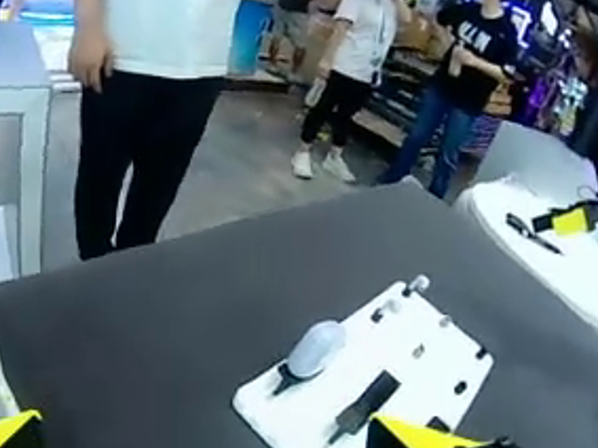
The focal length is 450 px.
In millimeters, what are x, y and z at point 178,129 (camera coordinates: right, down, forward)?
(-266, -216, 968)

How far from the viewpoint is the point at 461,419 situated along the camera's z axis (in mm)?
389

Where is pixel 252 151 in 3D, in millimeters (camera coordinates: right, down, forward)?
(-256, -414, 2500)

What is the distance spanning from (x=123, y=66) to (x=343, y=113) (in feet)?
5.390

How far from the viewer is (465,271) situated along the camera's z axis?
66.3 centimetres

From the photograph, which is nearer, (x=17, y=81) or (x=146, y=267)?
(x=146, y=267)

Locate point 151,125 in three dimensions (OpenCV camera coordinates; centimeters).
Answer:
(-32.2, -22.4, 93.8)

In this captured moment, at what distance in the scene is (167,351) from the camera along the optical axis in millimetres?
329

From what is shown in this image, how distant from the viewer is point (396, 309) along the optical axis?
49.4cm

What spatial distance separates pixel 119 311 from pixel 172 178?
778 mm

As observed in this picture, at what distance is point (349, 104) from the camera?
7.422 feet

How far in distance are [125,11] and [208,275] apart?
0.592 metres

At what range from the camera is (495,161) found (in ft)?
5.105

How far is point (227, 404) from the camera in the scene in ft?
1.012

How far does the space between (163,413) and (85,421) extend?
0.056 meters

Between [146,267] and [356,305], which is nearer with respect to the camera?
[146,267]

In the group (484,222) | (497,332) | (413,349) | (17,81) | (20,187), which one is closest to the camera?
(413,349)

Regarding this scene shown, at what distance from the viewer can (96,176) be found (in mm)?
955

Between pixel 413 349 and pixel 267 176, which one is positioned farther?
pixel 267 176

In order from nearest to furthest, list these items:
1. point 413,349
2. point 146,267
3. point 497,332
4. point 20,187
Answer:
point 146,267
point 413,349
point 497,332
point 20,187

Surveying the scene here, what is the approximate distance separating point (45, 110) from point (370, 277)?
0.631 m

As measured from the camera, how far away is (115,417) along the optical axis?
0.854 ft

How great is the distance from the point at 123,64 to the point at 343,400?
74.4 cm
